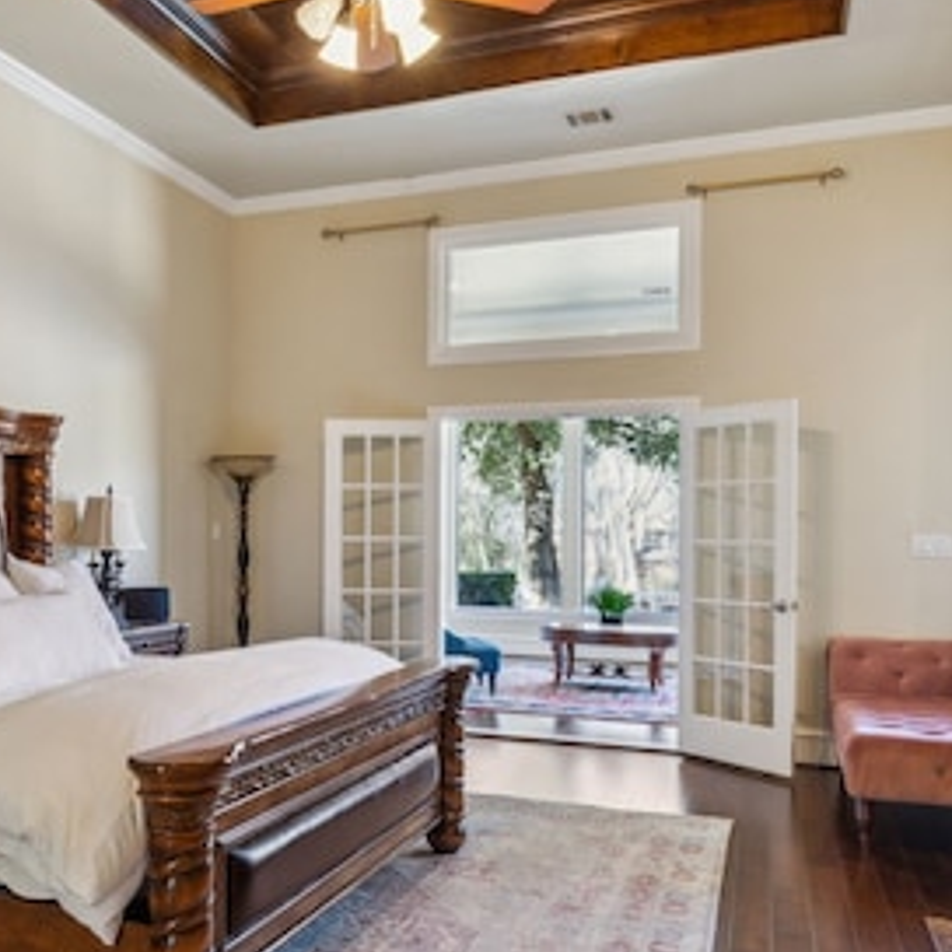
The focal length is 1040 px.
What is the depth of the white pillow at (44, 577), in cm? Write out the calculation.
Endpoints: (6, 574), (94, 578)
Physical size ≈ 36.2 cm
Size in pixels = √((94 − 6)² + (578 − 574)²) = 88 px
Distance from the camera = focal length × physical size ÷ size in pixels = 1040 × 36.2 ÷ 88 = 427.8 cm
